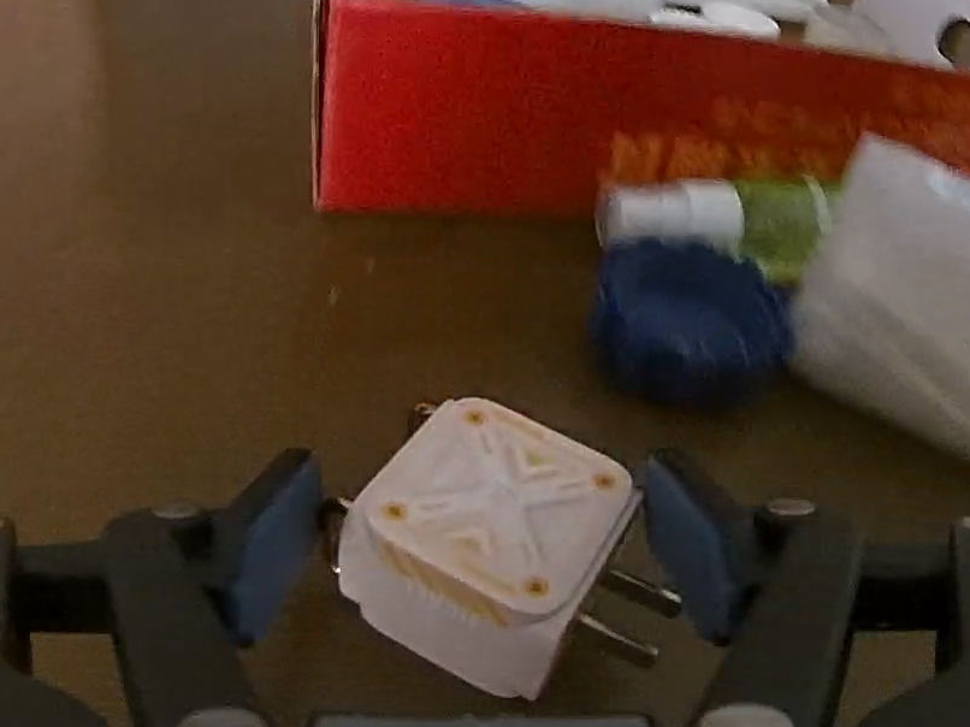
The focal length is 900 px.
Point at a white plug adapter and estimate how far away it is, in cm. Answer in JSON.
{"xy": [485, 560], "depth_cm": 12.5}
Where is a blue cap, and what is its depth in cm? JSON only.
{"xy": [684, 320], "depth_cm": 22.3}
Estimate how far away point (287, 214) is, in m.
0.269
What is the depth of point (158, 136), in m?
0.297
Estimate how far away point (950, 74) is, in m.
0.266
